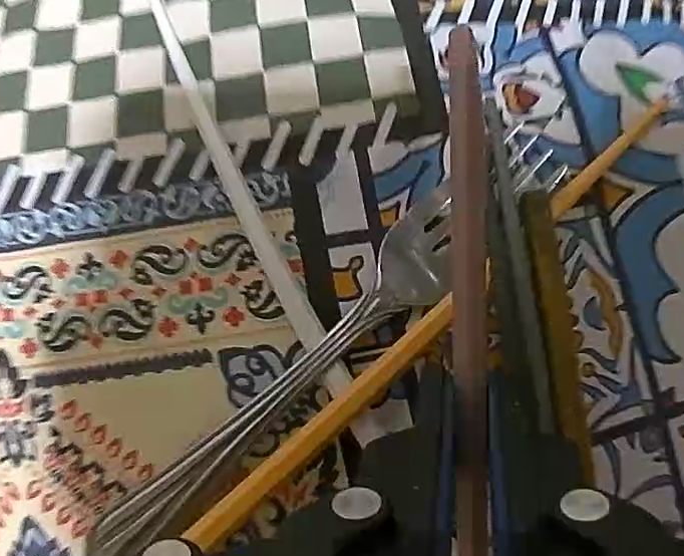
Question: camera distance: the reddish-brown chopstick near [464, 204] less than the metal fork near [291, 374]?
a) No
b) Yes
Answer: b

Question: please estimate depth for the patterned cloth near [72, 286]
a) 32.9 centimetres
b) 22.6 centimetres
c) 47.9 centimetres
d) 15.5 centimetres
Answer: d

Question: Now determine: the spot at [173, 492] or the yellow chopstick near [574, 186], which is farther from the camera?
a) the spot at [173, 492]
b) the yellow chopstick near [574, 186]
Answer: b

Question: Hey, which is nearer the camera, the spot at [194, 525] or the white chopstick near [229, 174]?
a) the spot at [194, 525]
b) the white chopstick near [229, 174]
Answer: a

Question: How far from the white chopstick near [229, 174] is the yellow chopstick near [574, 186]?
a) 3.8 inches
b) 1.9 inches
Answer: a

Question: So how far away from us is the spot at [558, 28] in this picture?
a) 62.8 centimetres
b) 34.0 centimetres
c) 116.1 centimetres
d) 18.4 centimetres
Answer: d

